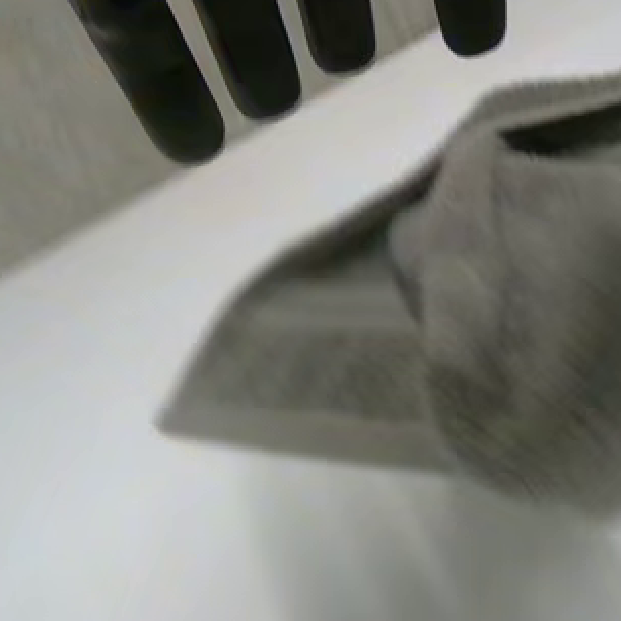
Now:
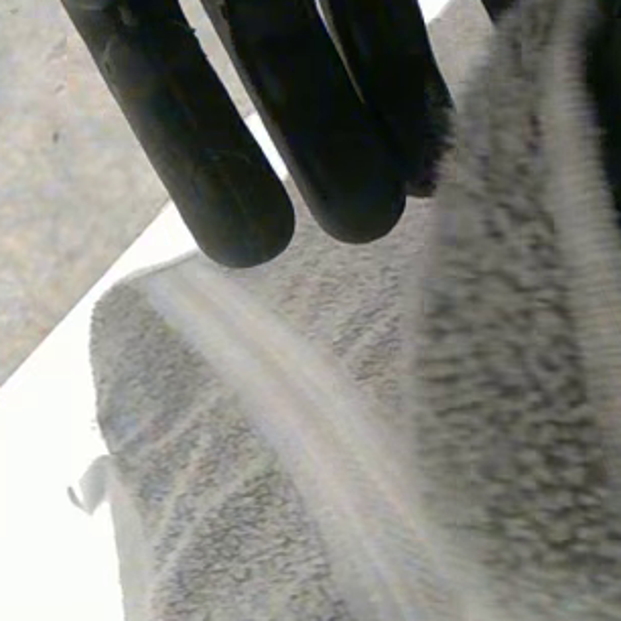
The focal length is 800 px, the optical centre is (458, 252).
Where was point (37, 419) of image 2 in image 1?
[74, 306]
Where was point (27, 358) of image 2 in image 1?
[65, 239]
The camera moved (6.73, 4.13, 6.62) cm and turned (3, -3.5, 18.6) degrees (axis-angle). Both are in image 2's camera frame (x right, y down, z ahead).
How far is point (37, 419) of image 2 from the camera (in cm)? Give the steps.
Match in image 1: (74, 306)
Lens distortion: small
Corrected for the turn = (74, 306) rotated by (-3, 3.5, -18.6) degrees = (172, 456)
Shift in x = 172 - 37 = 135 px
Pixels from centre = 172 - 458 = -286 px
Depth = (focal length * move right - pixels from centre * move ahead) / shift = (800 * 6.73 - (-286) * 6.62) / 135 = (5384 - (-1893.32)) / 135 = 7277.32 / 135 = 53.9 cm
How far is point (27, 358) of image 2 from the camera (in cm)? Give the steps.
Match in image 1: (65, 239)
Lens distortion: small
Corrected for the turn = (65, 239) rotated by (-3, 3.5, -18.6) degrees = (144, 395)
Shift in x = 144 - 27 = 117 px
Pixels from centre = 144 - 458 = -314 px
Depth = (focal length * move right - pixels from centre * move ahead) / shift = (800 * 6.73 - (-314) * 6.62) / 117 = (5384 - (-2078.68)) / 117 = 7462.68 / 117 = 63.8 cm
